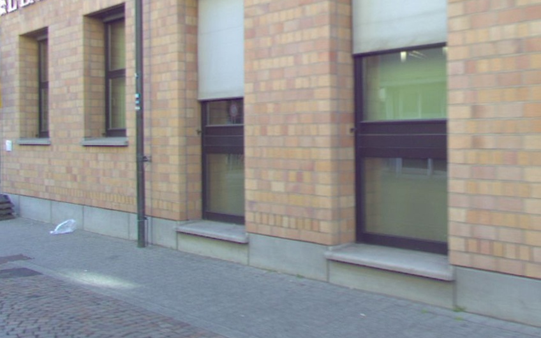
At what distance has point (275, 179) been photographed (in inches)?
288

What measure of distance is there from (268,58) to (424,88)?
1.96m

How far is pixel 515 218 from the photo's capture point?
4.89 m

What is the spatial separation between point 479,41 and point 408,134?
1.40 m

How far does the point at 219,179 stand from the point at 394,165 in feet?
11.0

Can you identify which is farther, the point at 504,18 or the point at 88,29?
the point at 88,29

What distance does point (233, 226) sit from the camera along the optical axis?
8.55m

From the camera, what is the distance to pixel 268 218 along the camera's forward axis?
7420 mm

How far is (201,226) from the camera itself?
881 centimetres

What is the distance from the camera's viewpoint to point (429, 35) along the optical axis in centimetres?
587

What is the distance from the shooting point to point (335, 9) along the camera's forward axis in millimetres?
6512

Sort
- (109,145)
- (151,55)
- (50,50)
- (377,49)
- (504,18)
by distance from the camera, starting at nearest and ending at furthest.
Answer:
1. (504,18)
2. (377,49)
3. (151,55)
4. (109,145)
5. (50,50)

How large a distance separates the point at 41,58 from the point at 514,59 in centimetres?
1106

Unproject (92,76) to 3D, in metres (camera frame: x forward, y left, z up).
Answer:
(11.30, 2.95, 1.54)

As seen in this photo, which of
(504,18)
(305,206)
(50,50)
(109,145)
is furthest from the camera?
(50,50)

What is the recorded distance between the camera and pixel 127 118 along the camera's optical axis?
11.6 meters

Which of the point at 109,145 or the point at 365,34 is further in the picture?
the point at 109,145

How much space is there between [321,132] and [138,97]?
3.56m

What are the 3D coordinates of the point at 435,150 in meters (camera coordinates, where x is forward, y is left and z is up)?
(5.99, -1.59, 0.16)

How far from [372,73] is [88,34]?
6151 millimetres

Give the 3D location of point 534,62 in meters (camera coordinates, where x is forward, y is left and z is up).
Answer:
(4.73, -2.07, 0.81)

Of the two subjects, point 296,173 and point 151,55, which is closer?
point 296,173

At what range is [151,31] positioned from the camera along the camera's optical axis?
30.8ft
